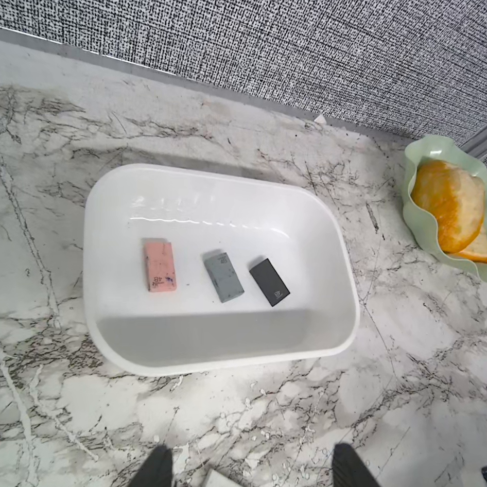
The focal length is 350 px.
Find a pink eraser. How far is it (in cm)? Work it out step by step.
Pixel: (159, 257)
Opposite edges: (156, 241), (163, 291)
Apparent span = √((163 - 156)² + (291 - 241)²) = 50 px
Physical span ≈ 4.5 cm
Distance = focal length × physical span / apparent span = 350 × 4.5 / 50 = 31.5 cm
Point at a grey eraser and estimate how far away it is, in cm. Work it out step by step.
Pixel: (221, 270)
Opposite edges: (214, 256), (233, 298)
Apparent span = √((233 - 214)² + (298 - 256)²) = 46 px
Physical span ≈ 4.3 cm
Distance = focal length × physical span / apparent span = 350 × 4.3 / 46 = 32.7 cm
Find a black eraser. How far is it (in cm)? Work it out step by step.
Pixel: (275, 291)
Opposite edges: (258, 264), (281, 300)
Apparent span = √((281 - 258)² + (300 - 264)²) = 43 px
Physical span ≈ 4.3 cm
Distance = focal length × physical span / apparent span = 350 × 4.3 / 43 = 35.0 cm
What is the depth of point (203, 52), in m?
0.42
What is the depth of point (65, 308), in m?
0.28
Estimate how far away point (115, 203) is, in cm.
29.4
